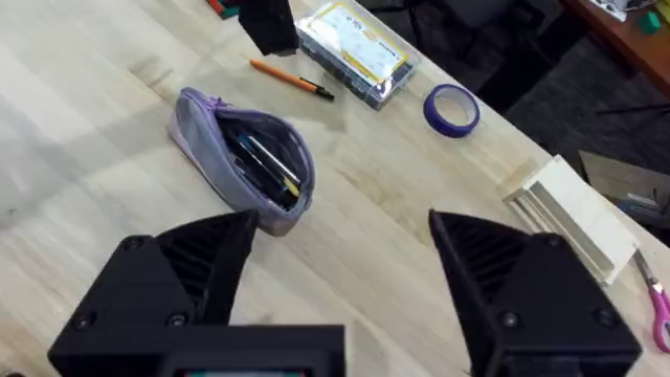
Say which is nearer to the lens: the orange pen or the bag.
The bag.

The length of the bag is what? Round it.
21 centimetres.

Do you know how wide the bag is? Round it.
12 centimetres.

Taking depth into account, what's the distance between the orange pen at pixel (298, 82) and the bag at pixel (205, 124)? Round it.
21 centimetres.

